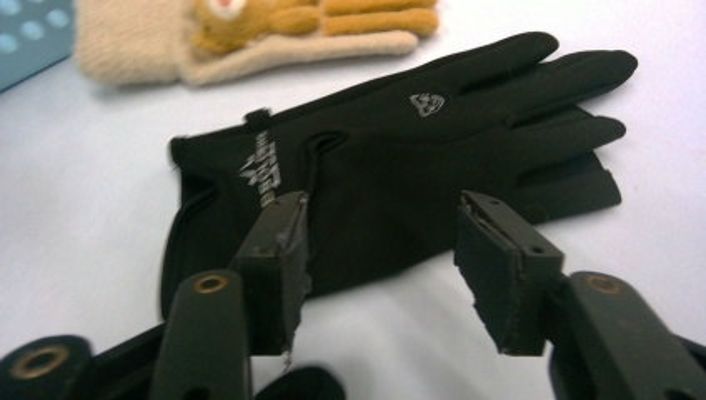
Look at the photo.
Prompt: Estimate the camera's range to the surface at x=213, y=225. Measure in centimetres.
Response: about 13.8cm

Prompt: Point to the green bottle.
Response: I don't see any green bottle in this image.

